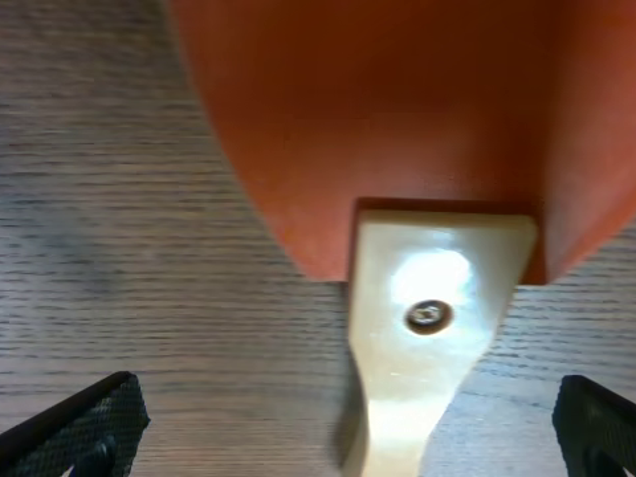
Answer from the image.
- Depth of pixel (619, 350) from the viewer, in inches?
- 4.7 inches
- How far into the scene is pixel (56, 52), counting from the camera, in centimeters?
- 8.0 centimeters
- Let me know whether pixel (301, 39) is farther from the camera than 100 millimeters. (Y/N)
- N
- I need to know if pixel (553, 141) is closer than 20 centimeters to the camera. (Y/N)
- Y
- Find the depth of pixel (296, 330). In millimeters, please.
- 117 millimeters
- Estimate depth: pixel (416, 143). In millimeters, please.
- 73 millimeters
